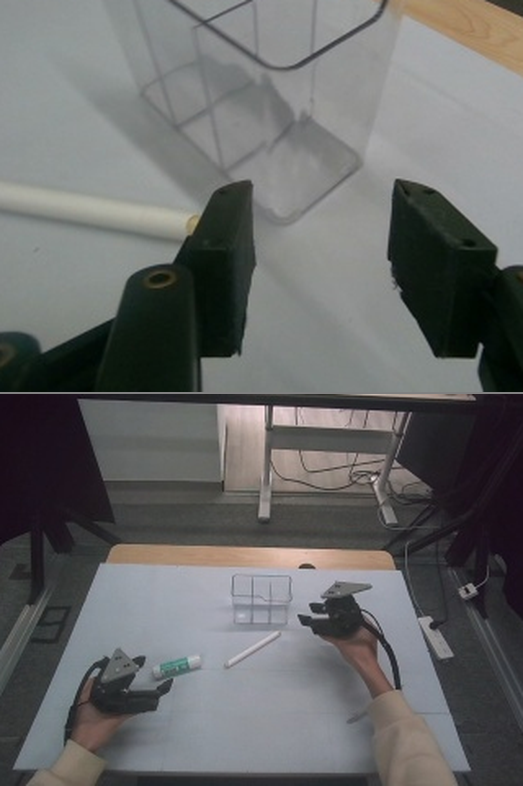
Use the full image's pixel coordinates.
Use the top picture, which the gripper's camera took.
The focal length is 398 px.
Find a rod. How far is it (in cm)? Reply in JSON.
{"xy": [48, 206], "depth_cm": 17.7}
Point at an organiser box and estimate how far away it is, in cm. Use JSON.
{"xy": [266, 83], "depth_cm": 11.6}
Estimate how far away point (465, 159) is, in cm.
20.3
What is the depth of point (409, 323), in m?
0.155
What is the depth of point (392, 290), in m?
0.163
